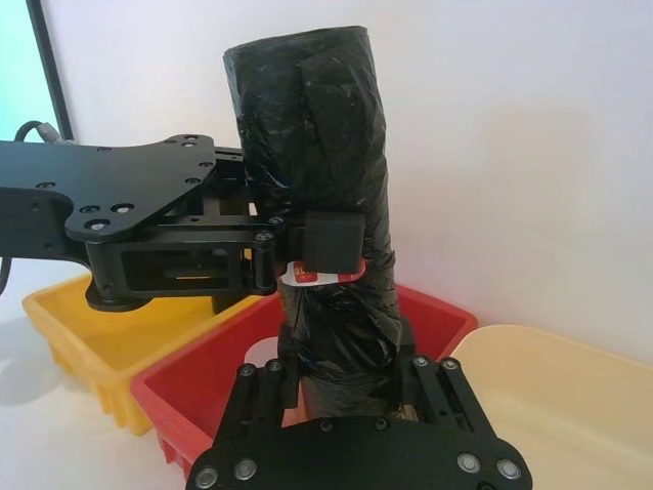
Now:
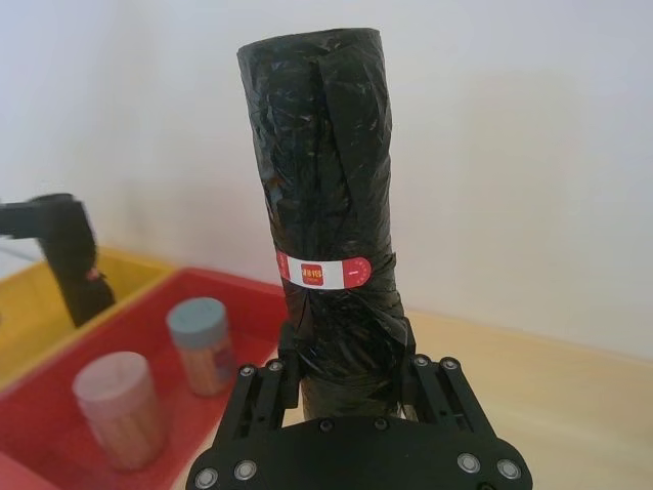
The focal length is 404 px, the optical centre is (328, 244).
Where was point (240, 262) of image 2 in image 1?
hidden
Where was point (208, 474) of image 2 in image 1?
on the gripper
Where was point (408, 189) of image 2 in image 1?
[590, 200]
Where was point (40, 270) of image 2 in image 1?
hidden
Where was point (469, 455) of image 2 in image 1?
on the gripper
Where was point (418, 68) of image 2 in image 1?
[638, 64]
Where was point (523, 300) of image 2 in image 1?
out of view
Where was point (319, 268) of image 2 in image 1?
moved
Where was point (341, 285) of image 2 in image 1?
moved
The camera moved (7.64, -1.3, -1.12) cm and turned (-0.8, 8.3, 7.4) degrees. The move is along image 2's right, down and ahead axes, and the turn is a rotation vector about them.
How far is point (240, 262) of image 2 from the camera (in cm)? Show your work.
Same point in image 1: hidden, so can't triangulate
Depth ≈ 45.9 cm
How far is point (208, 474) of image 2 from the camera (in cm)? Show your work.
Same point in image 1: it moves with the camera, so can't triangulate
Depth ≈ 9.6 cm
